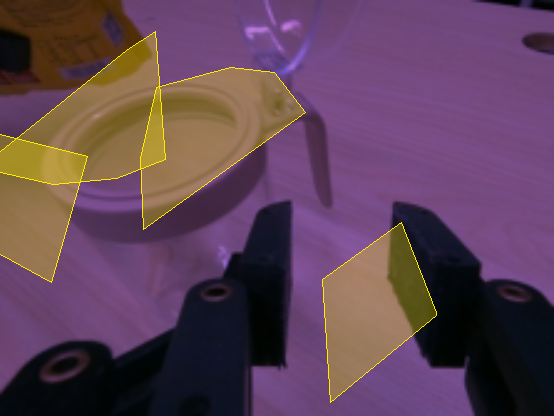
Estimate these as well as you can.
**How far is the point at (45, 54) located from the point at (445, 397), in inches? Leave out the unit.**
11.6

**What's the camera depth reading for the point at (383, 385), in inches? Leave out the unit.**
6.3

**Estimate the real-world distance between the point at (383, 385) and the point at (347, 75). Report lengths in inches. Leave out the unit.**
10.7

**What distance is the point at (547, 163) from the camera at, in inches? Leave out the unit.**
9.3

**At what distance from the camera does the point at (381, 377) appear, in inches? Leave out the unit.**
6.4

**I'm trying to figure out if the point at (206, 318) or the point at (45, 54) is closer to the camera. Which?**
point at (206, 318)

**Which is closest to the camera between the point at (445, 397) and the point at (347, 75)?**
point at (445, 397)

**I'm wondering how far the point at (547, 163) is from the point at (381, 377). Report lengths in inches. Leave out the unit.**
7.3

